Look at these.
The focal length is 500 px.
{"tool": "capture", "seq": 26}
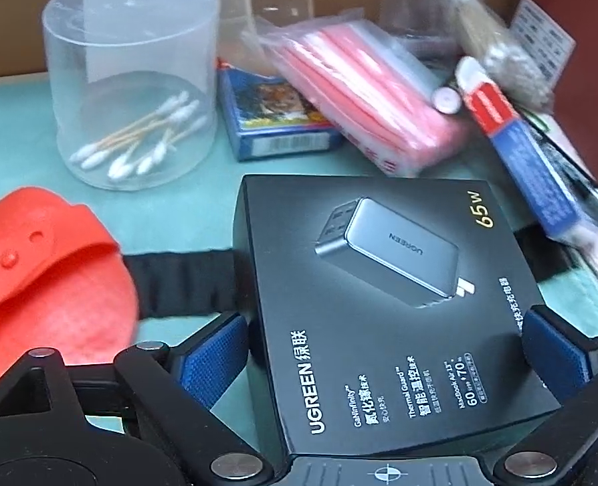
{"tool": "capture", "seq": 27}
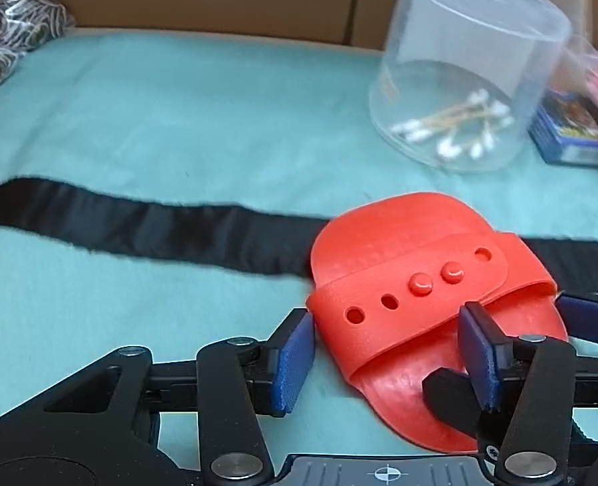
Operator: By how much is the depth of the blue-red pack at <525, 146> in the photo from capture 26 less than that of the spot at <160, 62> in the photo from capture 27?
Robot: 2.7in
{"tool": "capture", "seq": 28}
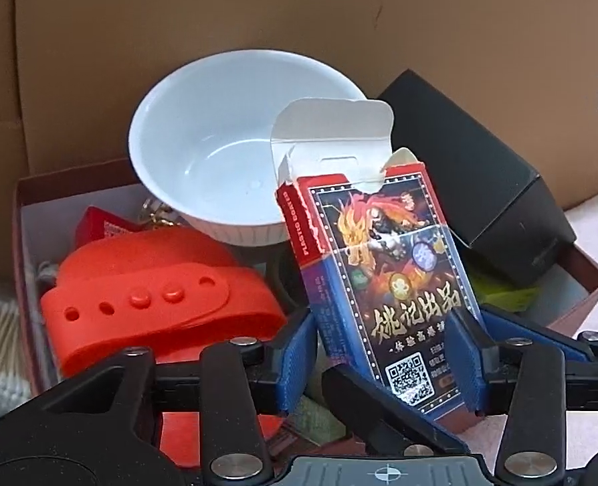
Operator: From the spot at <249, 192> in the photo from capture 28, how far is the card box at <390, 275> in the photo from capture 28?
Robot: 4.5in
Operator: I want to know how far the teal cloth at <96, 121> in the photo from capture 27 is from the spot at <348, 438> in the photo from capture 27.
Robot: 7.8in
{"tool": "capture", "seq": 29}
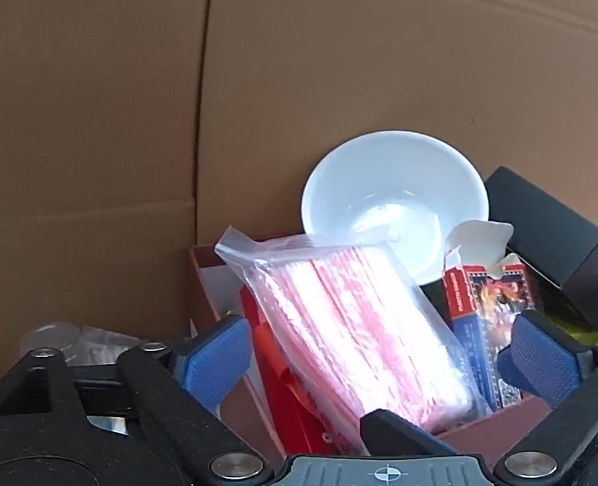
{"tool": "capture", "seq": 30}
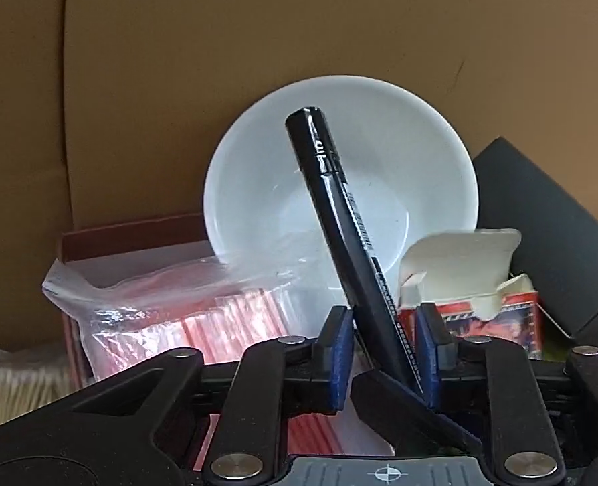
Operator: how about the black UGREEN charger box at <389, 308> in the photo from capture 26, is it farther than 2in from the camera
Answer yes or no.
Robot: yes
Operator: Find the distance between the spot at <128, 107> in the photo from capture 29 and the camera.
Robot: 10.8in
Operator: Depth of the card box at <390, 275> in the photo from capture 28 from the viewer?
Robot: 5.9in
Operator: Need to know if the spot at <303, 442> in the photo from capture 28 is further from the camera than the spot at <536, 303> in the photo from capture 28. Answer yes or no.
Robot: no
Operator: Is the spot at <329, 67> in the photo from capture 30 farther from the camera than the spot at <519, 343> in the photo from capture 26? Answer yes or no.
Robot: yes
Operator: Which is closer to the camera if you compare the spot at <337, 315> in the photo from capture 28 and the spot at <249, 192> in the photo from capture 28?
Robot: the spot at <337, 315> in the photo from capture 28
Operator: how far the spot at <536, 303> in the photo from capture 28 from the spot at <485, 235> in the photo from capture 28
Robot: 4.5in
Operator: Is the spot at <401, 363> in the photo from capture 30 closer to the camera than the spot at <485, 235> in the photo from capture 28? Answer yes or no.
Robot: yes
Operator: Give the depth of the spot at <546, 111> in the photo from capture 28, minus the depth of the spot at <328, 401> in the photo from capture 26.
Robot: 12.0in
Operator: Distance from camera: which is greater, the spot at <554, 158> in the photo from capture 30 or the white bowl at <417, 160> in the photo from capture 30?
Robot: the spot at <554, 158> in the photo from capture 30
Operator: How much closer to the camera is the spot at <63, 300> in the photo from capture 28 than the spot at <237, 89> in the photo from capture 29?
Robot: 5.0in
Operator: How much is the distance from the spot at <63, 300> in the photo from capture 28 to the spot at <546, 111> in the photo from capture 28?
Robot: 17.3in
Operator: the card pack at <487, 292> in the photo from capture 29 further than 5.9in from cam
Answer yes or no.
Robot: yes
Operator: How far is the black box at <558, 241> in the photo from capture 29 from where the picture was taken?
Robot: 10.7in
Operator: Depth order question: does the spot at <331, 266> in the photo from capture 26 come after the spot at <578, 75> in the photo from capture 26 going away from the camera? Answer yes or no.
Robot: no
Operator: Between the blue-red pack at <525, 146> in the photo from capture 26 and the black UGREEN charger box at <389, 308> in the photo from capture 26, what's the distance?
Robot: 5.1in
